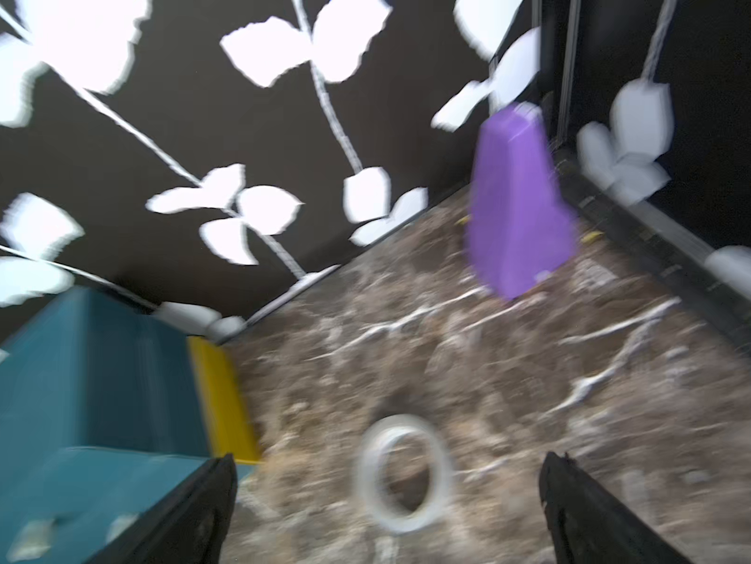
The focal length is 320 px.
How far ahead of your fingertips is the tape roll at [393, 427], counting only the way the gripper faces? Round it. Reply in plain English. About 18 cm.
Forward distance along the approach axis, fingertips to the yellow strip at [230, 435]? Round it. Reply in plain English. 23 cm in the pointing direction.
From the wrist camera, does the yellow strip at [230, 435] show up left or right of the gripper? Reply in plain English. Hmm, left.
